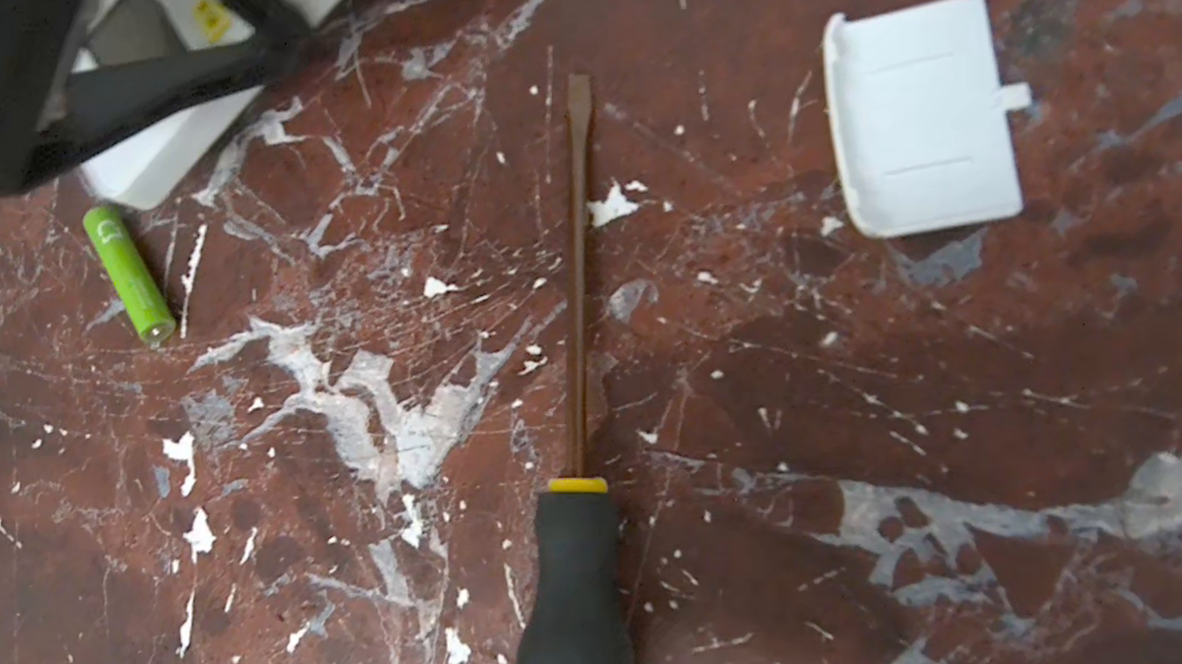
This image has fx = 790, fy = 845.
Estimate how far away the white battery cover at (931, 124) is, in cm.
17.4
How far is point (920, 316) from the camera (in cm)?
17.4
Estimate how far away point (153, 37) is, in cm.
20.4
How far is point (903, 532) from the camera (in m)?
0.170
